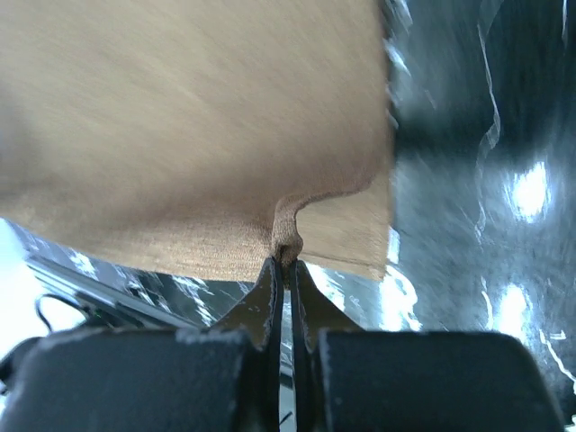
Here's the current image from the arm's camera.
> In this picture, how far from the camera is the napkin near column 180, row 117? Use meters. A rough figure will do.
Roughly 0.24 m
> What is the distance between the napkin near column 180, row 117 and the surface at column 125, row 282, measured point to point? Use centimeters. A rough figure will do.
Roughly 31 cm
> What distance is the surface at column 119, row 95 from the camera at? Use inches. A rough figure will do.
Roughly 10 in
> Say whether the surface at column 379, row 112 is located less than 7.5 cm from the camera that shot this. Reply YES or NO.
NO
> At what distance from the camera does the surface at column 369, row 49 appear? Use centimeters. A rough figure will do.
Roughly 15 cm
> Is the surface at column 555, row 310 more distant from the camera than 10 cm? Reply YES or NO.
YES
